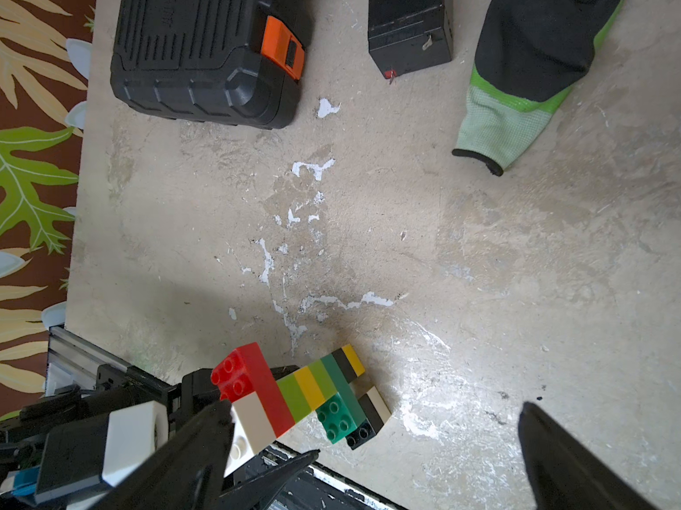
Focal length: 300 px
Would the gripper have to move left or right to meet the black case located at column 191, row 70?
left
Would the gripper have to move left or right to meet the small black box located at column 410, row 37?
right
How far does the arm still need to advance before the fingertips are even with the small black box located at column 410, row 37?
~243 millimeters
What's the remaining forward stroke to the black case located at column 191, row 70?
~310 millimeters
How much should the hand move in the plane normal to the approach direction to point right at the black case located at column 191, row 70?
198 millimeters to the left, 110 millimeters up
